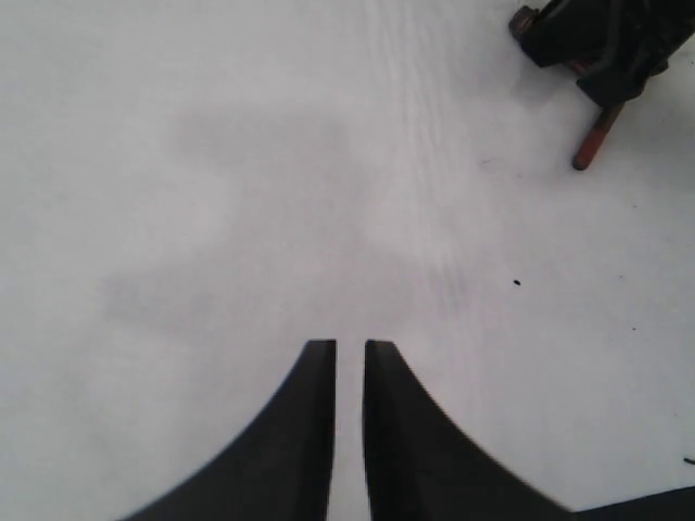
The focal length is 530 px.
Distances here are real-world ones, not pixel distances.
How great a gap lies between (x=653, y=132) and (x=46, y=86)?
388 millimetres

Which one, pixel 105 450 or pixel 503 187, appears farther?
pixel 503 187

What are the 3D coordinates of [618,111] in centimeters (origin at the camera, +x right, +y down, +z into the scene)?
(18.3, -8.5, 36.6)

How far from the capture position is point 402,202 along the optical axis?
32.0cm

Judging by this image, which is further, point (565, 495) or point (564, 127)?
point (564, 127)

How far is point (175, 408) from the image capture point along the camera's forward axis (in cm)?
25.8

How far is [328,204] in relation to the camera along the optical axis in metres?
0.309

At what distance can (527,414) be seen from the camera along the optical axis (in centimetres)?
29.3

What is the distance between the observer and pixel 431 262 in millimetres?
311

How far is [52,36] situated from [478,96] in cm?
25.9

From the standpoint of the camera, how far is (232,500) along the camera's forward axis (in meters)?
0.062

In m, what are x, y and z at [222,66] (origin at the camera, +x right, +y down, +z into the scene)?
(-0.076, -0.102, 0.323)

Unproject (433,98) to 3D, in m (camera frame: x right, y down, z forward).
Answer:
(0.056, -0.091, 0.350)

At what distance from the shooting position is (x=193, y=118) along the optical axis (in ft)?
1.012

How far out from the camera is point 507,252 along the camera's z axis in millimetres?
324

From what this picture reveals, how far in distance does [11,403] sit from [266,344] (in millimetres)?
116

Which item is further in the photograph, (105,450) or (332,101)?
(332,101)

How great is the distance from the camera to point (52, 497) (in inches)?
9.28

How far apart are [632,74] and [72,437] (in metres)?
0.326

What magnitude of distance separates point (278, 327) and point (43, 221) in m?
0.129

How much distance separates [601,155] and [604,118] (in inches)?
0.95
